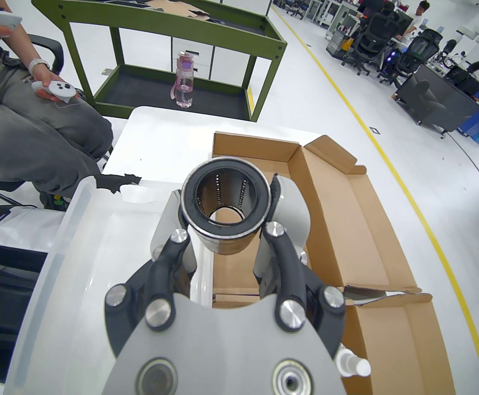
The width across the bearing seen at 227,239 works out to 5.3 centimetres.
The segment joining the box seen at 336,224 and the bearing seen at 227,239 has a length of 32.3 centimetres.
